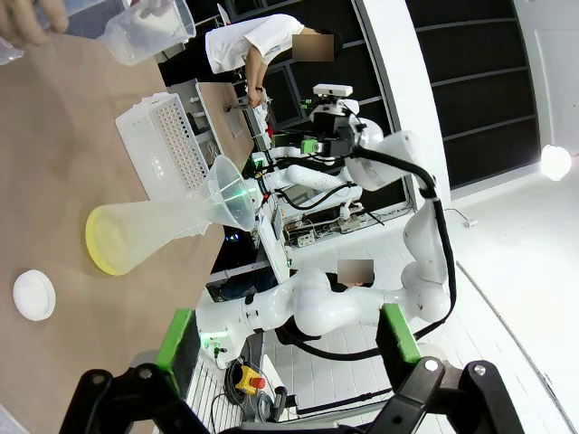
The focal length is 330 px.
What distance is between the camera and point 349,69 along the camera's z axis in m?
4.225

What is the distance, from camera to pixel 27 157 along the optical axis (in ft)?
0.990

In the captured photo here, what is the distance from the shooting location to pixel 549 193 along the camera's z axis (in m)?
3.639

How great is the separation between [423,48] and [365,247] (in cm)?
296.0

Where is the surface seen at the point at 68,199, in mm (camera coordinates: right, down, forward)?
(-293, -32, 369)

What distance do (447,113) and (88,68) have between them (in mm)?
4649

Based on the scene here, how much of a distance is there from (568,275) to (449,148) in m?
2.512

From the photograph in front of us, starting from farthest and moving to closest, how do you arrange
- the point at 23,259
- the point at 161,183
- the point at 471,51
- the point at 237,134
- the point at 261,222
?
1. the point at 471,51
2. the point at 237,134
3. the point at 261,222
4. the point at 161,183
5. the point at 23,259

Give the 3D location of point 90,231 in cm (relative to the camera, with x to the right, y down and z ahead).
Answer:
(-26.8, 1.1, 39.2)

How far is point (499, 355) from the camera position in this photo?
7.219ft

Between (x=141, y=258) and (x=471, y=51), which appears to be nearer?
(x=141, y=258)

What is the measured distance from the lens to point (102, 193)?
453 mm

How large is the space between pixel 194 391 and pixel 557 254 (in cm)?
380.9

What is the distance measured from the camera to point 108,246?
1.316 ft

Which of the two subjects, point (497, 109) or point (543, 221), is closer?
point (543, 221)

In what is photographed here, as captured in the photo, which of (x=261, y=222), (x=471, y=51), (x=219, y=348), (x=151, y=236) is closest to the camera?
(x=151, y=236)

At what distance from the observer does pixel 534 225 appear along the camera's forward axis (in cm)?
328.8

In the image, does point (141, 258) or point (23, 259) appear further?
point (141, 258)

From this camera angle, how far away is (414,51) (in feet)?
12.390

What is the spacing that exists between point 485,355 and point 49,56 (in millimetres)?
3147

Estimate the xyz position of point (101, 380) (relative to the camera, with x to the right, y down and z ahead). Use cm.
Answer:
(-5.9, 5.0, 8.4)

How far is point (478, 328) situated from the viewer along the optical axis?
255.7 centimetres

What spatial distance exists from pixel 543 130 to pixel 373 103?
288.3cm
